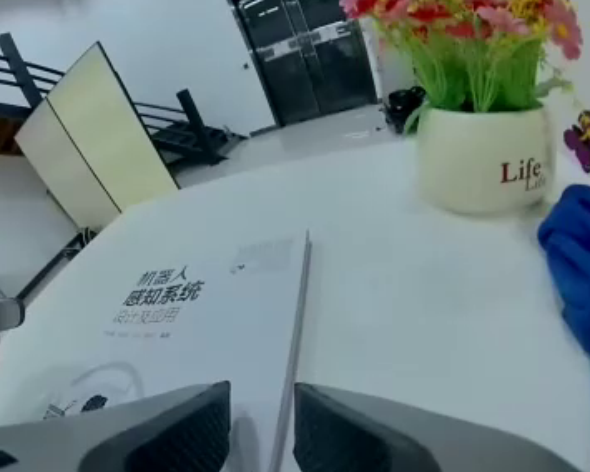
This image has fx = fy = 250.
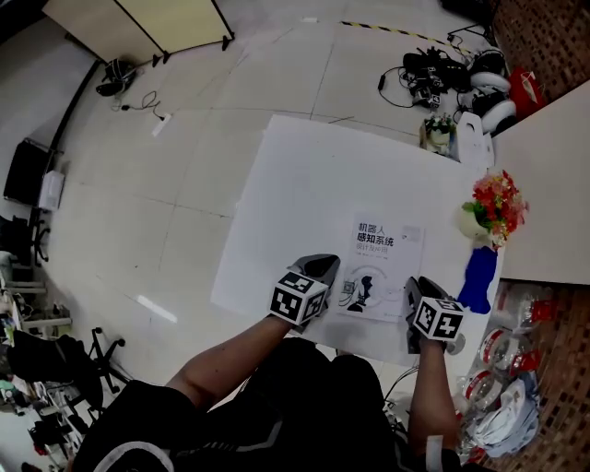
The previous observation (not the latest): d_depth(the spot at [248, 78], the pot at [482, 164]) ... 4.18m
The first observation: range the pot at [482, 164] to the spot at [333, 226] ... 0.13m
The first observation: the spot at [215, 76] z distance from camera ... 4.34m
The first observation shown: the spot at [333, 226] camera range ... 0.22m
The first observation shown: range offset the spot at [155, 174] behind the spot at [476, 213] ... 1.90m
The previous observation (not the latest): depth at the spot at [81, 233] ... 2.33m
